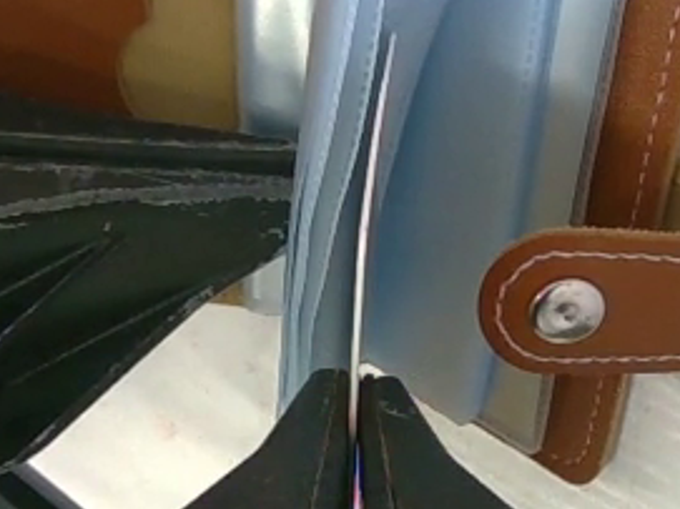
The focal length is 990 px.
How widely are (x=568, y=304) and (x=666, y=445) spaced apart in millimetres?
48

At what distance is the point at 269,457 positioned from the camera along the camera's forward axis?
0.11 metres

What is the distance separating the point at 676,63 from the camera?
0.13 metres

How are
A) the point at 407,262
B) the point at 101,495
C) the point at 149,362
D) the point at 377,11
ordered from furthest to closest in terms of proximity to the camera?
1. the point at 101,495
2. the point at 149,362
3. the point at 407,262
4. the point at 377,11

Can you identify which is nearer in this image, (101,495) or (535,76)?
(535,76)

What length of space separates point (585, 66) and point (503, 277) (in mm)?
34

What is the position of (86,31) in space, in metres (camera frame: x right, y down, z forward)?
(-0.046, -0.041, 0.182)

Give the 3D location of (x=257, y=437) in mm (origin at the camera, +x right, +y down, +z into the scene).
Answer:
(-20, 45, 245)

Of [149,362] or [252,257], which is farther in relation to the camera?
[149,362]

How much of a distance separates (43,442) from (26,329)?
0.02 meters

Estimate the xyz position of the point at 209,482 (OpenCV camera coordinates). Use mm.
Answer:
(-36, 63, 270)

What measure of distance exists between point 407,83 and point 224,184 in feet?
0.12

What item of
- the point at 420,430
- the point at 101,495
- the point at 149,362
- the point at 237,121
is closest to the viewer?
the point at 420,430

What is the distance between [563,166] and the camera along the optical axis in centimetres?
14.5

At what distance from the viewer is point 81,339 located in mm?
180

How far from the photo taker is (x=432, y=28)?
14.4 centimetres

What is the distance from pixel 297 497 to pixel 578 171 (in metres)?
0.07

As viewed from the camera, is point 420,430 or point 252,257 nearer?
point 420,430

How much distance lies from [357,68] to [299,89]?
35mm

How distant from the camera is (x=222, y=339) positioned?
0.782 feet

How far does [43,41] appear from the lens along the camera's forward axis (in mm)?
184

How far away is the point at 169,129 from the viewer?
0.17 metres

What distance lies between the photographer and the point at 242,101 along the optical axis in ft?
0.61
